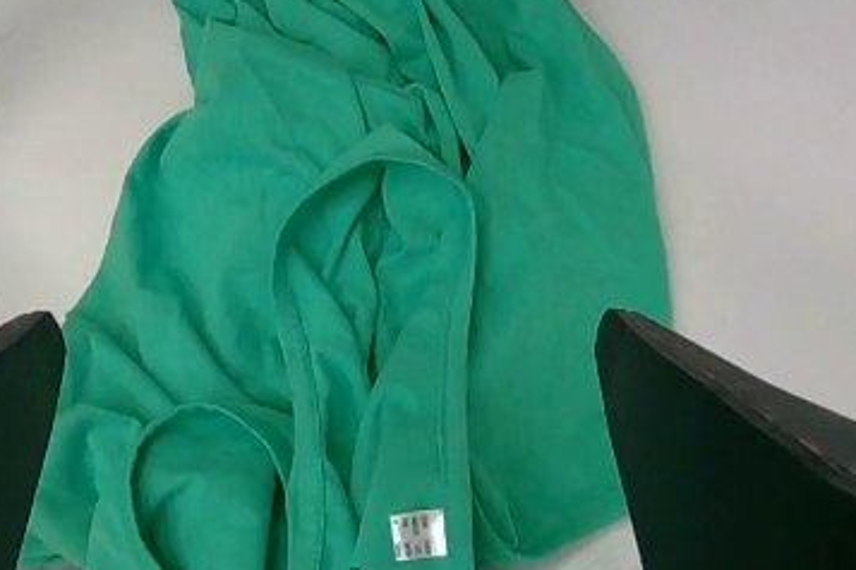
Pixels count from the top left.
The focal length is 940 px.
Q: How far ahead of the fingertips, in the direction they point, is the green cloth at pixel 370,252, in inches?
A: 6.5
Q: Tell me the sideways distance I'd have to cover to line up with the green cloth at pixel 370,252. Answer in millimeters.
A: 17 to the right
